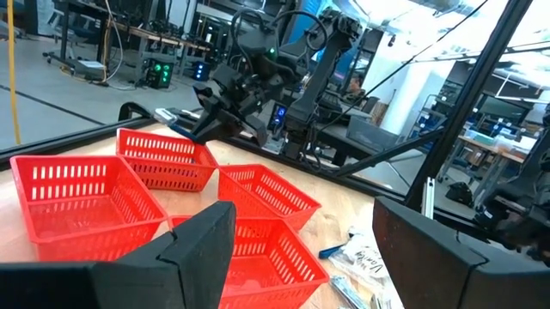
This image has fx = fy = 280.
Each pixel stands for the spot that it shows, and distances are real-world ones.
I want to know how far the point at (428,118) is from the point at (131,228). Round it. 425 cm
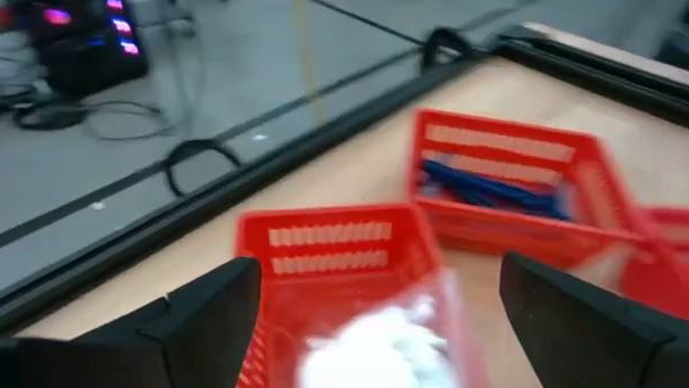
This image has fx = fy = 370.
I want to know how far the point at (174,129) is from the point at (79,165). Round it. 47 cm
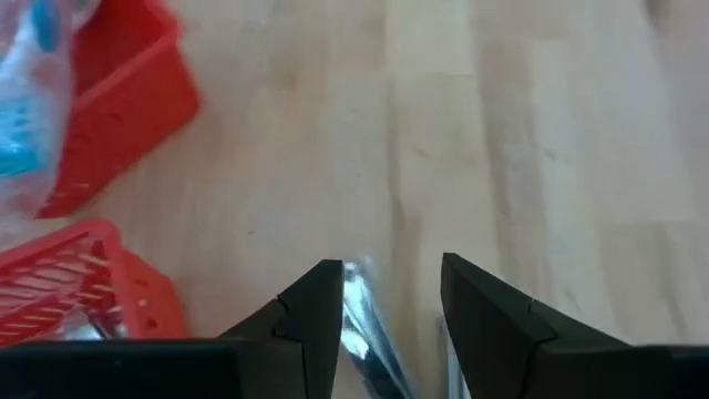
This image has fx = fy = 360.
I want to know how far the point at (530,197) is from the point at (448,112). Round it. 6 cm
